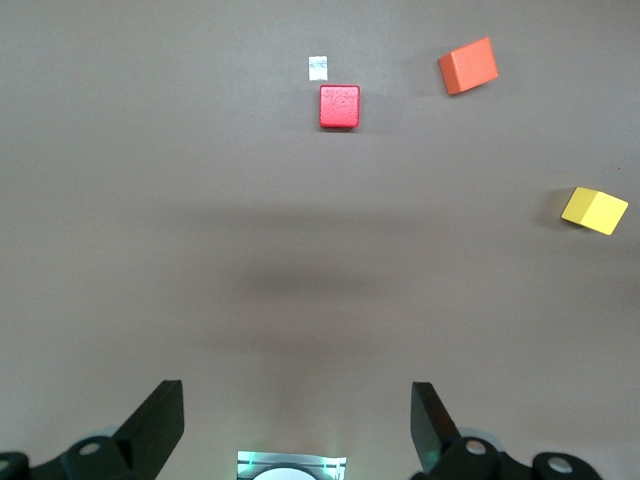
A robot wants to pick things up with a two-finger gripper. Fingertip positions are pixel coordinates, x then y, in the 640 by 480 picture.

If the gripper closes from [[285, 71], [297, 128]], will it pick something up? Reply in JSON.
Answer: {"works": false, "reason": "misses"}

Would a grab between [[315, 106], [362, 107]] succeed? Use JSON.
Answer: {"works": true}

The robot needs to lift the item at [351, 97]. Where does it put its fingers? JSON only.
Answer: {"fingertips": [[312, 106], [365, 106]]}

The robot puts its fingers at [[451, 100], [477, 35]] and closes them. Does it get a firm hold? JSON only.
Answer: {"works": true}

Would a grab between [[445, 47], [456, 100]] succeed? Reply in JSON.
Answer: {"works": true}

